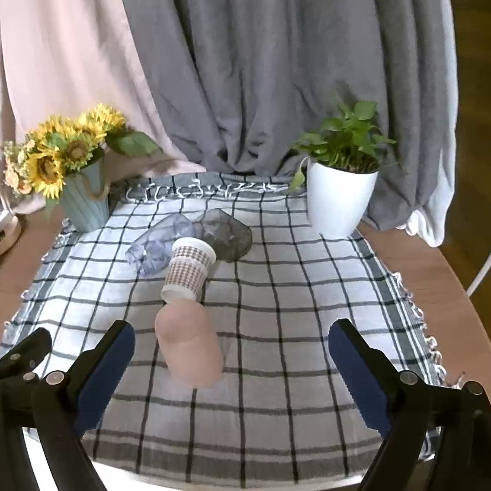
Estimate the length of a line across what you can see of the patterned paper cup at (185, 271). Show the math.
Physical span ~ 5.8 cm
Endpoints: (169, 267), (206, 276)
Apparent span = sqrt((206 - 169)**2 + (276 - 267)**2) = 38 px
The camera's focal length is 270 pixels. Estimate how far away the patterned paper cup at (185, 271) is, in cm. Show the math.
Distance from the camera = focal length * physical span / apparent span = 270 * 5.8 / 38 = 41.2 cm
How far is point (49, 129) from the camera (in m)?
0.39
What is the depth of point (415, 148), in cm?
38.4
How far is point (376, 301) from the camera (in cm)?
38.1
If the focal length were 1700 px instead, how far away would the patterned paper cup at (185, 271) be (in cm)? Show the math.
Distance from the camera = focal length * physical span / apparent span = 1700 * 5.8 / 38 = 259.5 cm
